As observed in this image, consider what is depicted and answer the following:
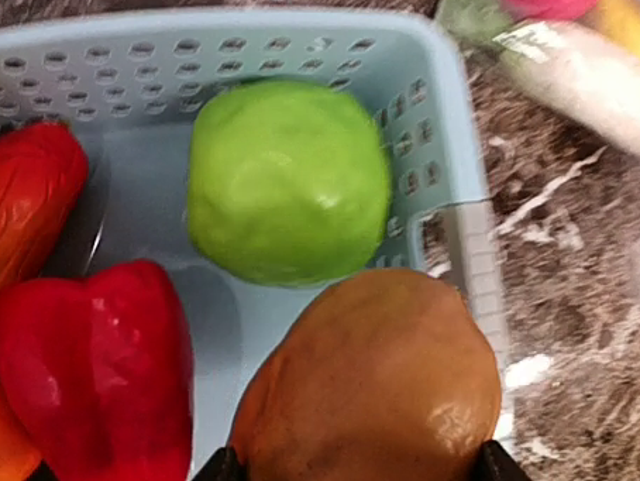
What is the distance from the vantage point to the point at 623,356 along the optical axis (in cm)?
25.8

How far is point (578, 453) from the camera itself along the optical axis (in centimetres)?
24.5

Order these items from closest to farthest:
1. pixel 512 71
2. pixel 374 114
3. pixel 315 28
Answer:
pixel 315 28 < pixel 374 114 < pixel 512 71

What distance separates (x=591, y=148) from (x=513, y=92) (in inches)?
2.56

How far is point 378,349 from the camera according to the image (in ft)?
0.284

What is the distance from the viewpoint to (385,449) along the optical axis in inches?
3.16

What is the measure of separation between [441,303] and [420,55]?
0.307ft

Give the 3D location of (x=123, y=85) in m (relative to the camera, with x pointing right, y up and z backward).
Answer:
(-0.070, 0.054, -0.156)

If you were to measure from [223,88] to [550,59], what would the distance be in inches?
6.40

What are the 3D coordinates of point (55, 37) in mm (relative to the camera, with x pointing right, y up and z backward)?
(-80, 59, -122)

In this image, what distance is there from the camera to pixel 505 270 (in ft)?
0.792

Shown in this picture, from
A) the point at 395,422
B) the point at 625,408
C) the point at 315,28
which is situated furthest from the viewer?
the point at 625,408

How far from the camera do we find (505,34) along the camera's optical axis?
0.224 m

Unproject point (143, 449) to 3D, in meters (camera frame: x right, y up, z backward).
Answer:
(-0.057, -0.067, -0.140)

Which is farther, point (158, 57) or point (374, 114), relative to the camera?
point (374, 114)

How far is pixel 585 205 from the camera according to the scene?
0.850ft

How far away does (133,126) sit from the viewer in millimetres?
193

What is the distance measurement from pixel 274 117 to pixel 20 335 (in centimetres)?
10.4

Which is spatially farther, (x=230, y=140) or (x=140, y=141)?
(x=140, y=141)

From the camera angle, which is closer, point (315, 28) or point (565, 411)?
point (315, 28)

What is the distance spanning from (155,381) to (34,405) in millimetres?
40

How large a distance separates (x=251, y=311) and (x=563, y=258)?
6.86 inches

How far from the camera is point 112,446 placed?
0.137 m
